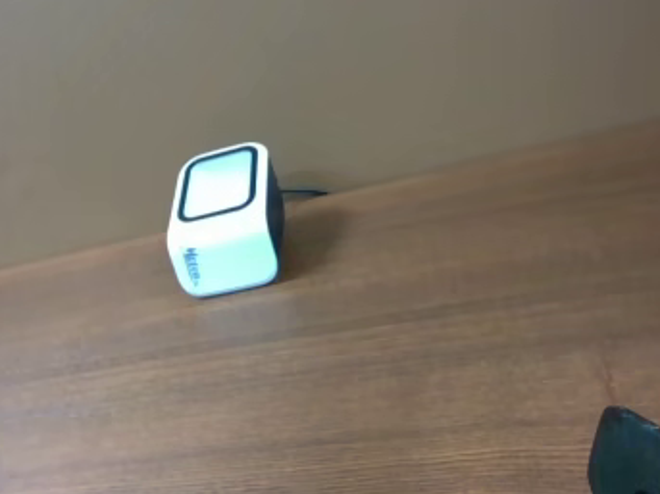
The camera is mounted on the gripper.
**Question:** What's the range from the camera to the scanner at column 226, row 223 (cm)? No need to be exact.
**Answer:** 50 cm.

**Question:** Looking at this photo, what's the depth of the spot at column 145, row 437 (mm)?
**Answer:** 398 mm.

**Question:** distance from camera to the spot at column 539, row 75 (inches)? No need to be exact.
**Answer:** 22 in.

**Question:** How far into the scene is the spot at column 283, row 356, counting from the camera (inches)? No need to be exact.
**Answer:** 17 in.

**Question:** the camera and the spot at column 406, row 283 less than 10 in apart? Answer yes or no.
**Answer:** No.

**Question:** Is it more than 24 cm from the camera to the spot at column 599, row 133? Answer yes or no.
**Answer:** Yes.

